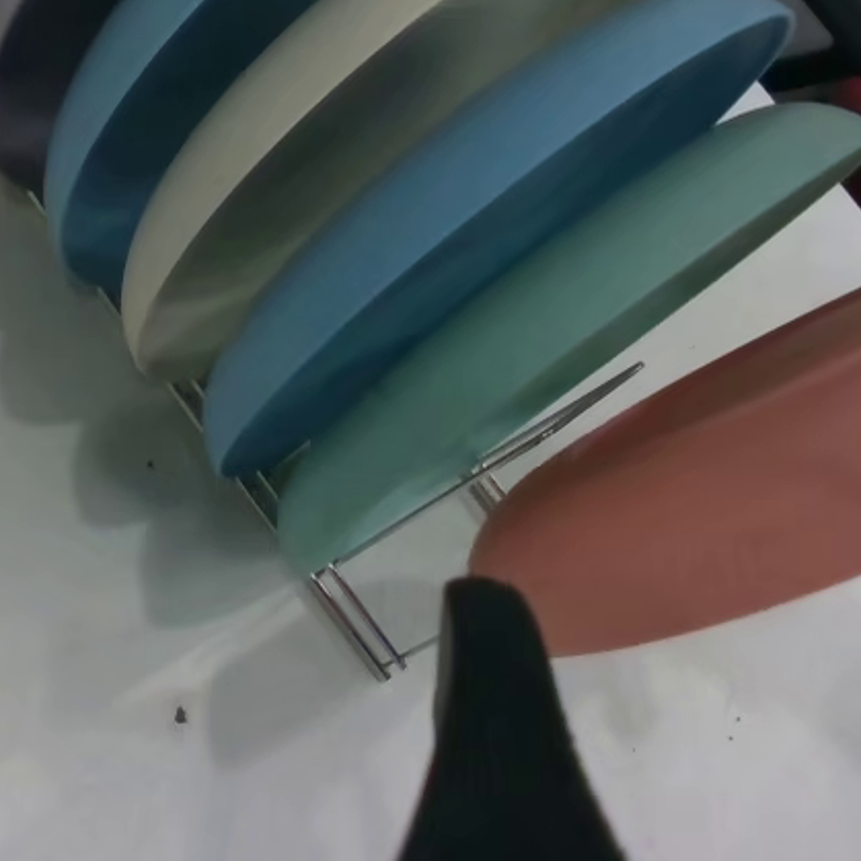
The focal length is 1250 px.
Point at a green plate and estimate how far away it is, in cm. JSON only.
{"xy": [648, 249], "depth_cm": 25.5}
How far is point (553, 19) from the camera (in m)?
0.363
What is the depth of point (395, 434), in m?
0.284
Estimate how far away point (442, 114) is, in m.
0.376
